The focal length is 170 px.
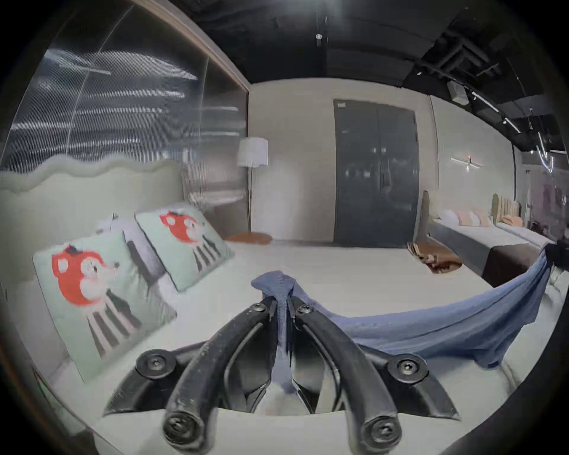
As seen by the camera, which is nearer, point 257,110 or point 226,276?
point 226,276

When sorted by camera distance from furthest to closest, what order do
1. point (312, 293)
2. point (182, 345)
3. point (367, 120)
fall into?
point (367, 120) → point (312, 293) → point (182, 345)

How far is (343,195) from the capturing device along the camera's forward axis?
2.461 m

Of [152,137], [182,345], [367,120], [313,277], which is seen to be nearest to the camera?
[182,345]

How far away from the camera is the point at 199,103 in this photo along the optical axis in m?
1.258

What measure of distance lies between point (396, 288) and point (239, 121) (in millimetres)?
2676

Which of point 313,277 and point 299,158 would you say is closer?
point 313,277

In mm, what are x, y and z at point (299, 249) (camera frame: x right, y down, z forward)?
(88, 137, 1027)

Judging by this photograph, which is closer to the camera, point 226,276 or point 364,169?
point 226,276

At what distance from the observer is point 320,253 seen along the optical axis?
96.3 centimetres

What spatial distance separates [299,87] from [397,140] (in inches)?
70.72

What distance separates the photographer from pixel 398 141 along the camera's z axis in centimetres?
206.4

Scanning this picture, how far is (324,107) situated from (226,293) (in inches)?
108.89

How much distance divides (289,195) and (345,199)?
0.871 meters

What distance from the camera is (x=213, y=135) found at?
160.1 centimetres

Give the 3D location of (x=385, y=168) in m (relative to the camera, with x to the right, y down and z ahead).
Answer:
(1.563, -0.918, 2.224)

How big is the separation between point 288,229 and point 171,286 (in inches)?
86.52

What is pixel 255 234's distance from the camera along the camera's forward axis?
1.758m

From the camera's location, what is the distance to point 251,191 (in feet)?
8.749

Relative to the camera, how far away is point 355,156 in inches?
89.64

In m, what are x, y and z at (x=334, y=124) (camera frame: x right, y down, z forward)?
(0.752, -1.572, 2.200)

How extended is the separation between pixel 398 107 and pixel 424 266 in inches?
107.67

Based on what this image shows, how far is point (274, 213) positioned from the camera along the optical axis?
2678 mm
